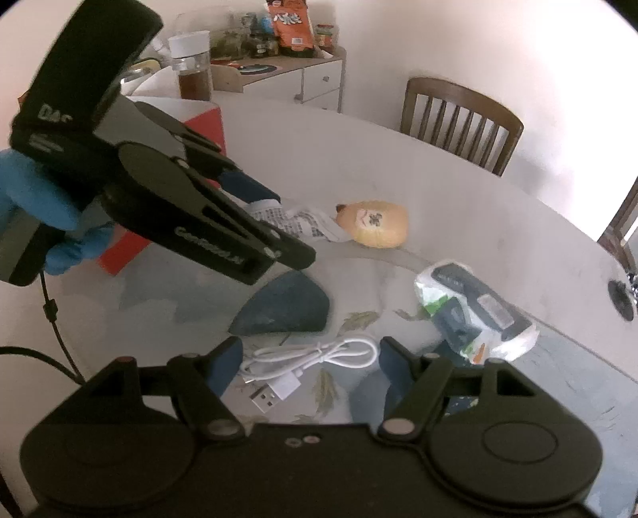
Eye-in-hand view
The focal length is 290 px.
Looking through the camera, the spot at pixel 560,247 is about 33.9cm away.
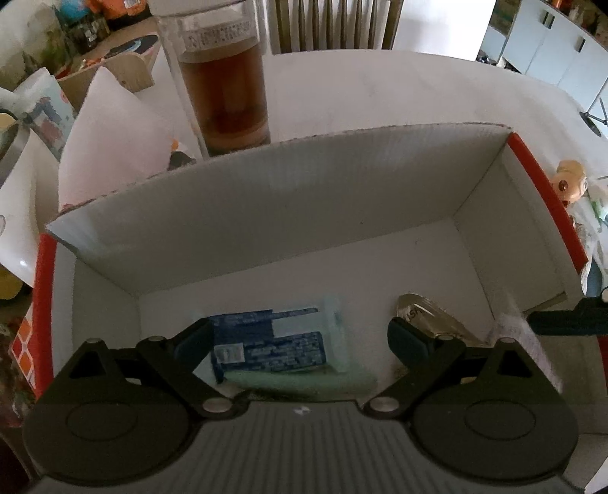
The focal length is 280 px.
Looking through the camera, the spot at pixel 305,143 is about 11.6cm away.
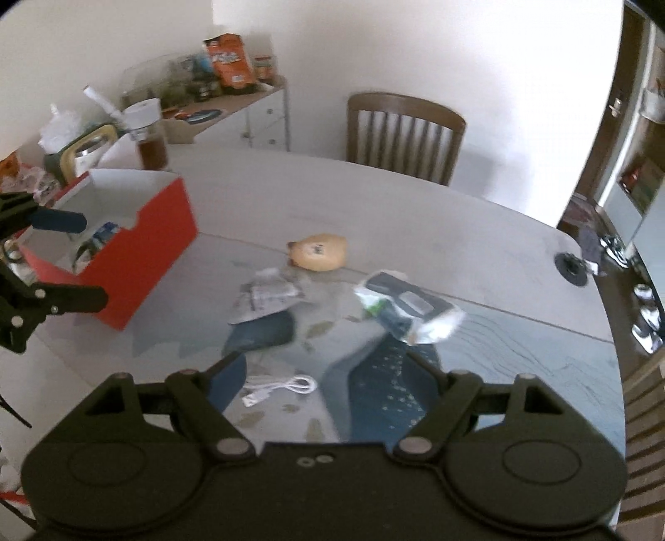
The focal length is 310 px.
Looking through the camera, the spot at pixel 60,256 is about 42.8cm away.
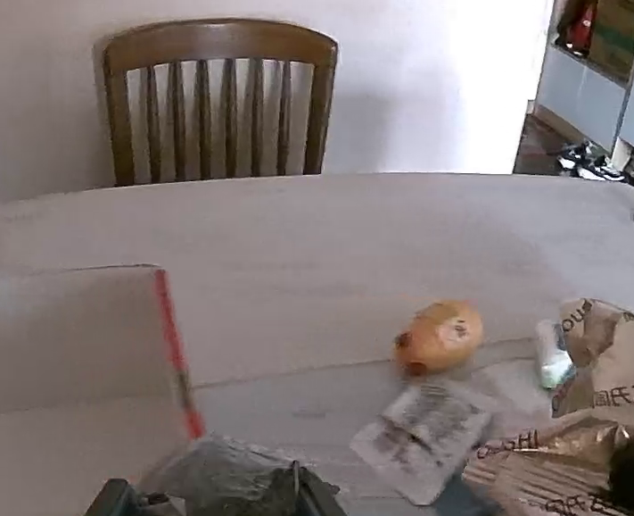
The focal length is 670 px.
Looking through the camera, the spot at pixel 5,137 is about 120.8cm away.
